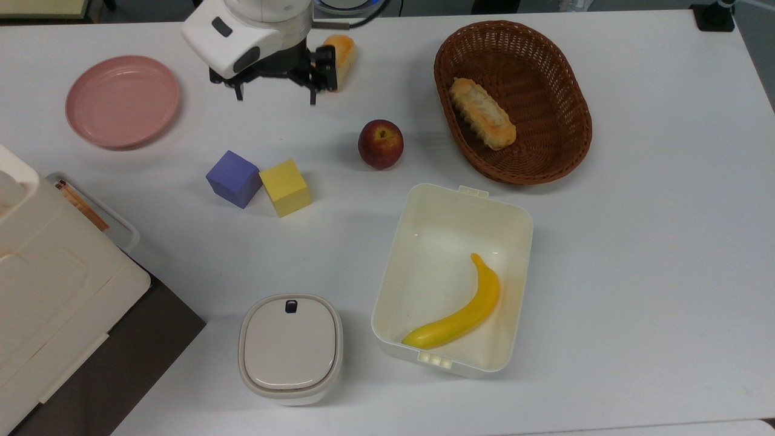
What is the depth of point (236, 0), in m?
0.479
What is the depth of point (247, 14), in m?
0.489
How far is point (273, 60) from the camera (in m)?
0.565
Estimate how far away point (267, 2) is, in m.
0.471
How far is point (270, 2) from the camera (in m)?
0.473
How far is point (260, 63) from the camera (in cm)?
57.3
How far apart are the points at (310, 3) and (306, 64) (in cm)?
11.9
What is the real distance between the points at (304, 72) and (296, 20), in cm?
14.9
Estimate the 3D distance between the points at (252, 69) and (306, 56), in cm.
6.5
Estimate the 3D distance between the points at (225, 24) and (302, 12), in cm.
7.2
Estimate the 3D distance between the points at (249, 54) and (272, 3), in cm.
5.8
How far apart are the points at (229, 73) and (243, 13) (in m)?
0.057
